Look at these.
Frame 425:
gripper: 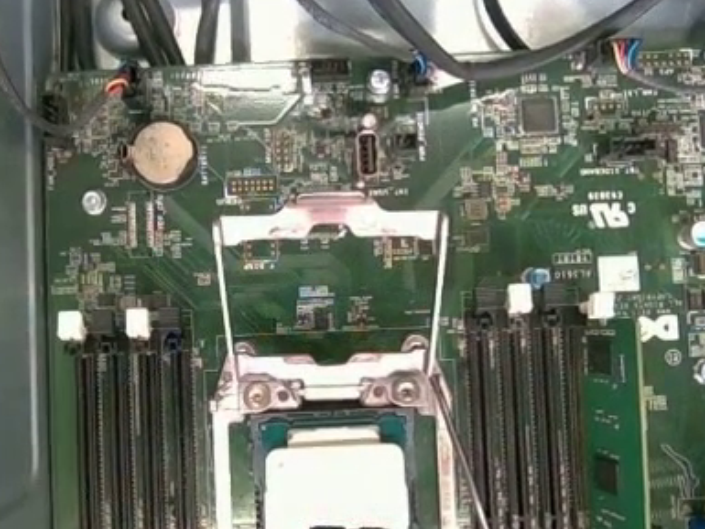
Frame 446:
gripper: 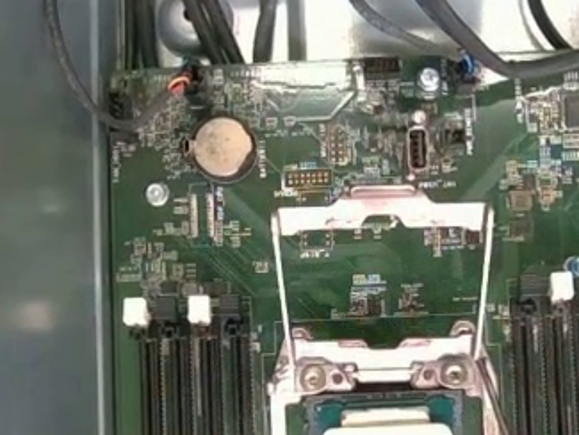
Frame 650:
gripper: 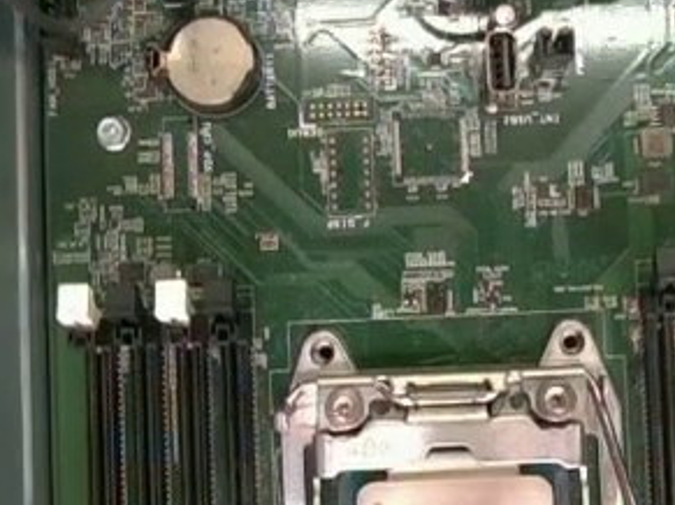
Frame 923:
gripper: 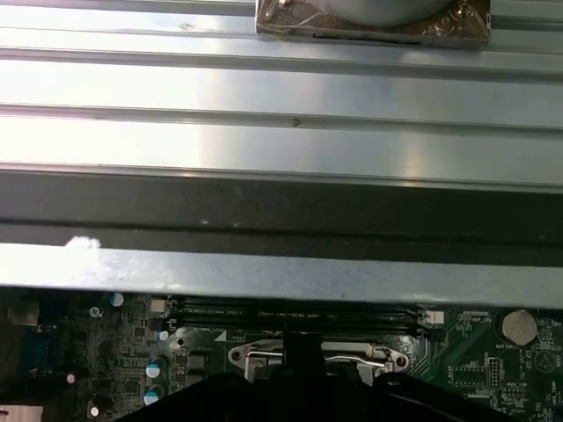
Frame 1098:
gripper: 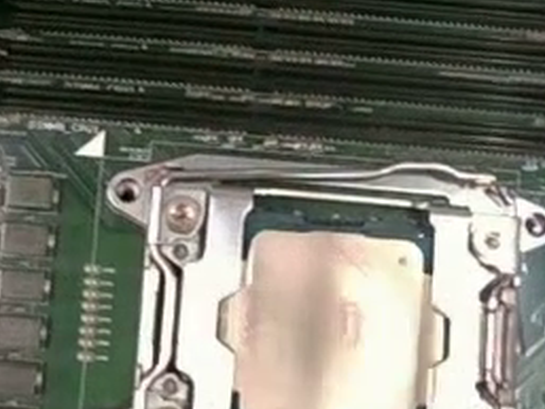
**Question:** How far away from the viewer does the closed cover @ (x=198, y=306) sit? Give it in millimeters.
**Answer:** 183 millimeters

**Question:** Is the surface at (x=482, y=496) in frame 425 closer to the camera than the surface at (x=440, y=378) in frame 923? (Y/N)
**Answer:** N

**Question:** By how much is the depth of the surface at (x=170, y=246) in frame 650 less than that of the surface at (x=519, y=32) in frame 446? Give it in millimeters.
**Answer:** 40 millimeters

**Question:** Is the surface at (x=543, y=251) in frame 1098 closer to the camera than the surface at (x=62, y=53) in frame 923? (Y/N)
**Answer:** Y

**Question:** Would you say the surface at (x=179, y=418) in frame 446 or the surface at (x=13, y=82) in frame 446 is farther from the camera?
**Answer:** The surface at (x=179, y=418) in frame 446

